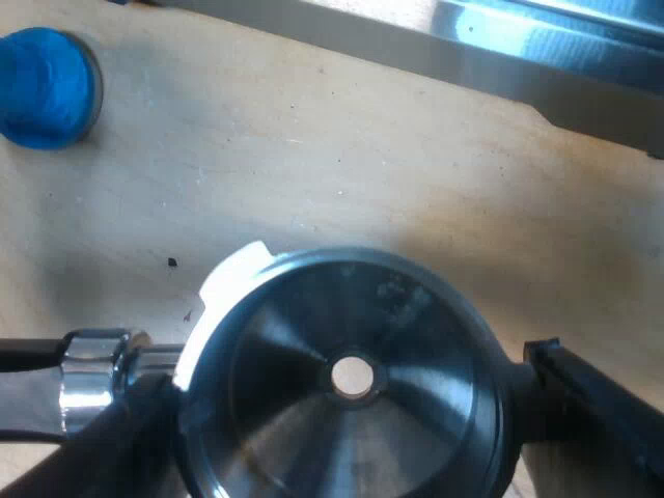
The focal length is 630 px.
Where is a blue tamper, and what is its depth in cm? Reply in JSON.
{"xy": [42, 88], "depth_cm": 25.3}
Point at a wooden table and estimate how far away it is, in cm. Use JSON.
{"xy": [311, 156], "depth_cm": 25.5}
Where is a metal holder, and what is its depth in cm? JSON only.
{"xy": [415, 311], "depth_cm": 12.7}
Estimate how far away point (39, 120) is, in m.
0.262
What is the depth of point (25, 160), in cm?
28.1
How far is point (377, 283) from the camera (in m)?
0.123
